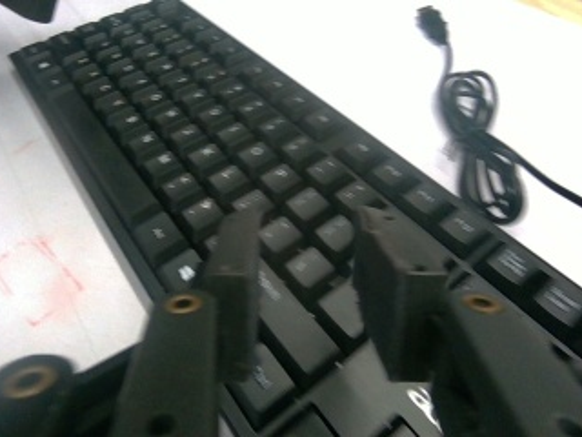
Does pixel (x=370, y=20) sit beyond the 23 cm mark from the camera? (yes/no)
Yes.

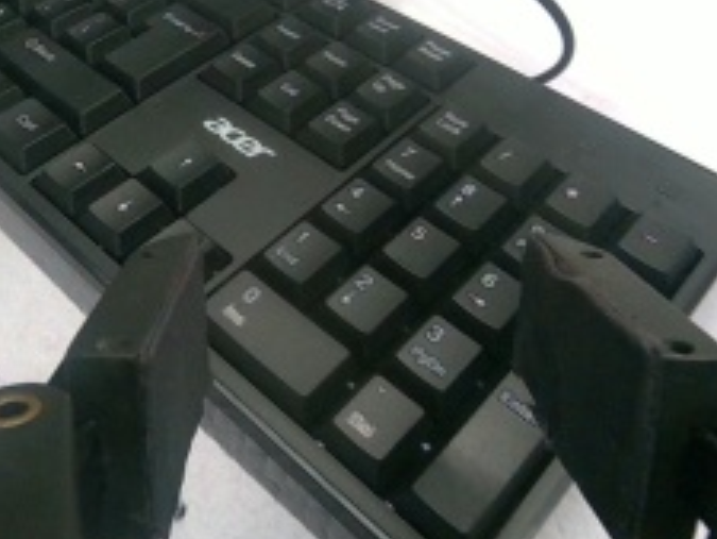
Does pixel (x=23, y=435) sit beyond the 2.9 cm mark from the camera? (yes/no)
Yes.

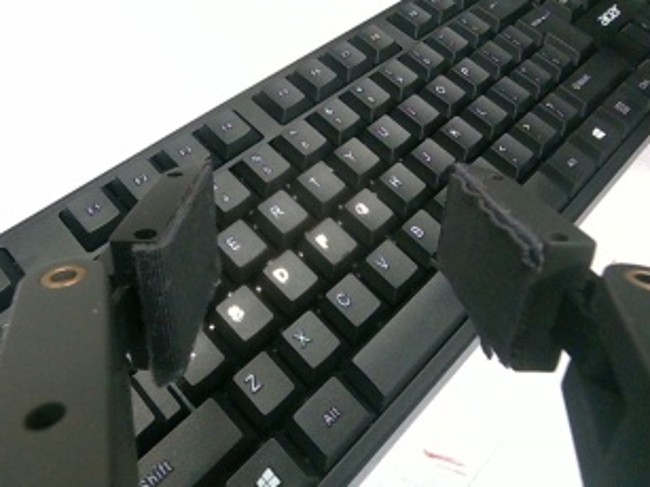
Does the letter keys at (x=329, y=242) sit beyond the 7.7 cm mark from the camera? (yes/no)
Yes.

